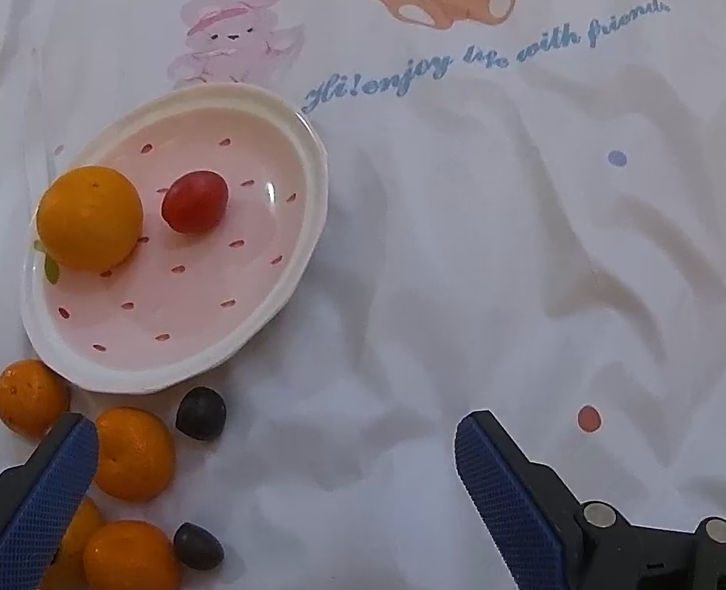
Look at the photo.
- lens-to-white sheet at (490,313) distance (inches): 8.0
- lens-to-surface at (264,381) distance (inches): 8.3
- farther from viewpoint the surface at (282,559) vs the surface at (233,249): surface at (233,249)
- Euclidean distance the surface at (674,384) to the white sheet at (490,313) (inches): 3.6
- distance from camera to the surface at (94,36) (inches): 14.0
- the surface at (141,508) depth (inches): 7.5
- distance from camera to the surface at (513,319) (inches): 7.9
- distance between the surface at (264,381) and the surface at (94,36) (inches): 15.0
